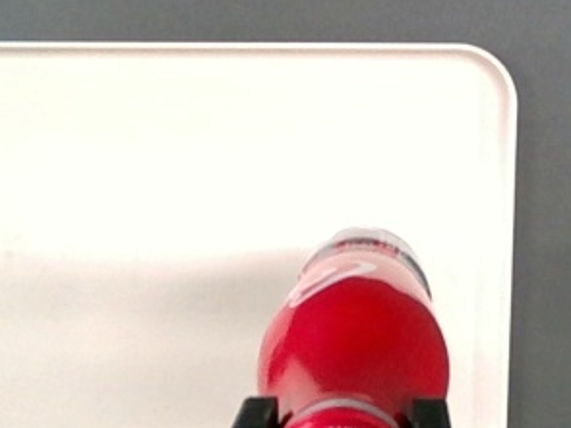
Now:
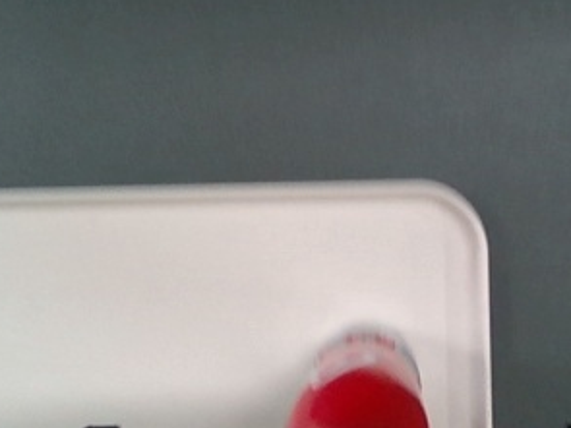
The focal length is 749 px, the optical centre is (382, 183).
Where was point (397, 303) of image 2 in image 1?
[437, 146]
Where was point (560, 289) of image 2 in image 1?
out of view
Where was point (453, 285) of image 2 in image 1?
[485, 133]
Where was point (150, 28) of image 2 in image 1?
out of view
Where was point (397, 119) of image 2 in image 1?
out of view
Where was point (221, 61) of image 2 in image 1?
out of view
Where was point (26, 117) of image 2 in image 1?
out of view
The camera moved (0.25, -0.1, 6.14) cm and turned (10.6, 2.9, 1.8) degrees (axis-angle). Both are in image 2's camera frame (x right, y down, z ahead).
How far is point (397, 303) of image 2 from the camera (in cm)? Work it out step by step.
Same point in image 1: (437, 146)
Lens distortion: small
Corrected for the turn = (437, 146) rotated by (-10.6, -2.9, -1.8) degrees = (400, 284)
Shift in y = 284 - 303 = -19 px
Pixels from centre = 284 - 183 = 101 px
Depth = (focal length * move down - pixels from centre * move ahead) / shift = (749 * (-0.1) - 101 * 6.14) / (-19) = (-74.9 - 620.14) / (-19) = -695.04 / (-19) = 36.6 cm
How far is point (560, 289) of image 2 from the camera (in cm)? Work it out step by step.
Same point in image 1: out of view, so can't triangulate
Estimated depth ≈ 36.5 cm
